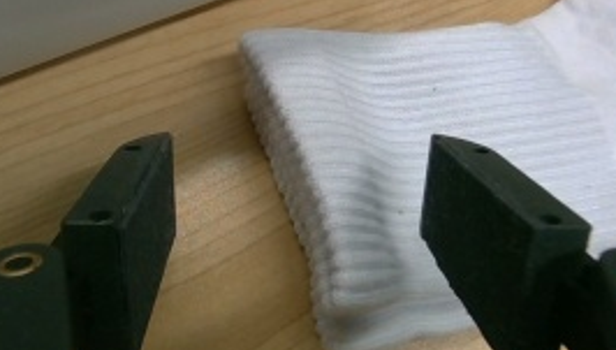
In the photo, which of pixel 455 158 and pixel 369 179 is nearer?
pixel 455 158

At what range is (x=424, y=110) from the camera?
192mm

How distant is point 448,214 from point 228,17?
0.413 feet

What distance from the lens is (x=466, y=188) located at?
97mm

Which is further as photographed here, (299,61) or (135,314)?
(299,61)

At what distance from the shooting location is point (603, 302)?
72 millimetres

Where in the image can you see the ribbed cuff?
[408, 154]

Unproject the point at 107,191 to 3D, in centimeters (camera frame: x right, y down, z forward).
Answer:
(-3.4, 0.3, 8.1)

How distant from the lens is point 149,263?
0.289ft

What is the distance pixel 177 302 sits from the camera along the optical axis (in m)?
0.147

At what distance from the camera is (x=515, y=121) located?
0.670 feet

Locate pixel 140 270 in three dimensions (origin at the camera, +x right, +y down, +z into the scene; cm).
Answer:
(-2.8, 1.6, 8.2)

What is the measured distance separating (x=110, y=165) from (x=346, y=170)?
88 millimetres

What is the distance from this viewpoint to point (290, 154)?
0.539 feet

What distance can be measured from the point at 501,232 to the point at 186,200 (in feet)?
0.334

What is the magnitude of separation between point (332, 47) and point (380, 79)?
0.072 feet

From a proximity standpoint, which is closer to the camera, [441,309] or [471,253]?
[471,253]

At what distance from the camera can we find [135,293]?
80 millimetres
